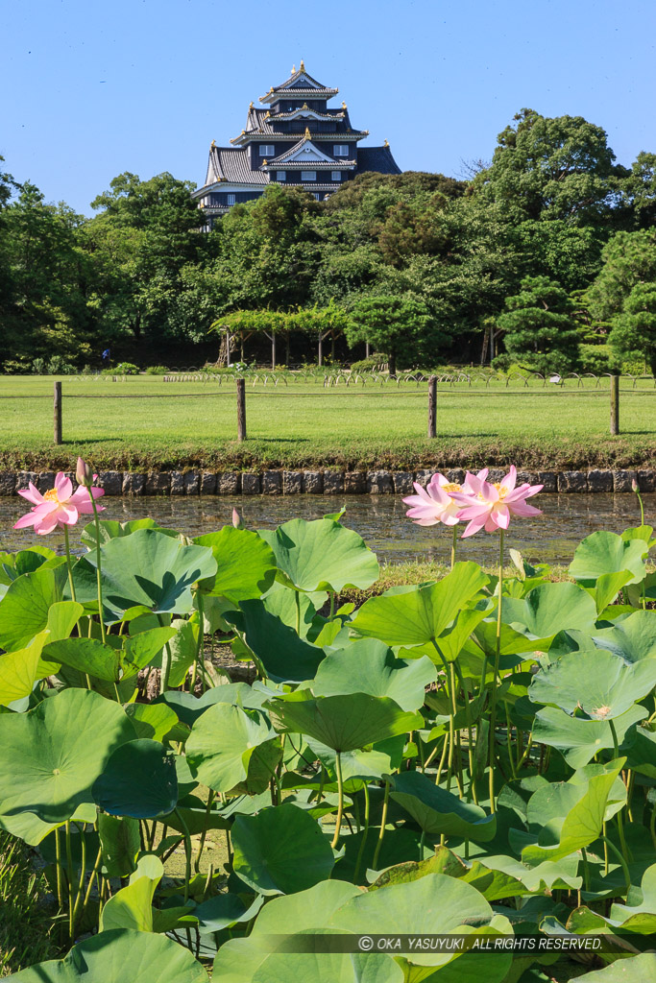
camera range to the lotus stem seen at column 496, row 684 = 11.8 ft
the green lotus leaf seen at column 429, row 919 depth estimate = 10.1 ft
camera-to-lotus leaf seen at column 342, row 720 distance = 10.8 ft
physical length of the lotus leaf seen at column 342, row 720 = 1.3 ft
